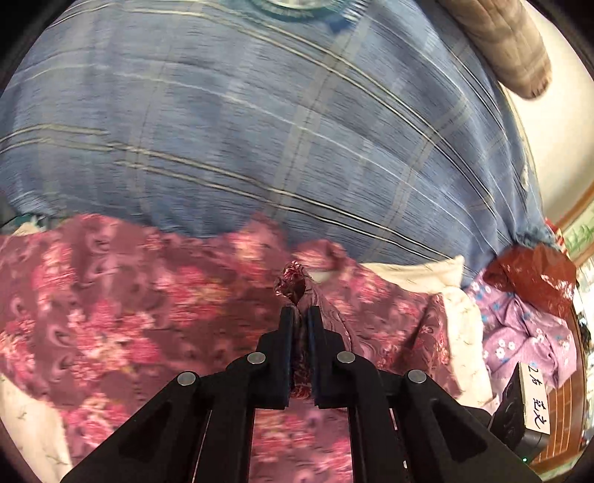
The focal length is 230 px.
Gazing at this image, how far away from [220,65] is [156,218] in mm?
143

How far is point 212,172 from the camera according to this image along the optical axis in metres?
0.17

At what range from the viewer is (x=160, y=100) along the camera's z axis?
123 mm

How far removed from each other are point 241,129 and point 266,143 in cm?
2.4

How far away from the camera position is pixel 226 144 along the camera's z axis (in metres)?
0.16

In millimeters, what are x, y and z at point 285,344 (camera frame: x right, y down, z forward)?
(-5, 38, 88)

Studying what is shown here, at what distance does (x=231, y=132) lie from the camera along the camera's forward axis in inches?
6.20

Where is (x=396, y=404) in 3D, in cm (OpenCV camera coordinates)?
(3.5, 5.5, 6.3)

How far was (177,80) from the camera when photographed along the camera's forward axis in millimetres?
117

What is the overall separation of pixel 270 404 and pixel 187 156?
0.18 m

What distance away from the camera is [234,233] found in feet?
0.70

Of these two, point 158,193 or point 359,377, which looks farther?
point 158,193

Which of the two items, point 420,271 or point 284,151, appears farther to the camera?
point 420,271

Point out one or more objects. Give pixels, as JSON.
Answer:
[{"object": "red plastic bag", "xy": [535, 275]}, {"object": "labelled black box", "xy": [526, 405]}, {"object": "purple flowered garment", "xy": [520, 338]}]

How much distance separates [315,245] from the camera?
24.6 centimetres

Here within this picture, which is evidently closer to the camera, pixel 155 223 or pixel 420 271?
pixel 155 223

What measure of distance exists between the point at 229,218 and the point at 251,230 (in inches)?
0.96

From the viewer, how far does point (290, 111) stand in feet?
0.53
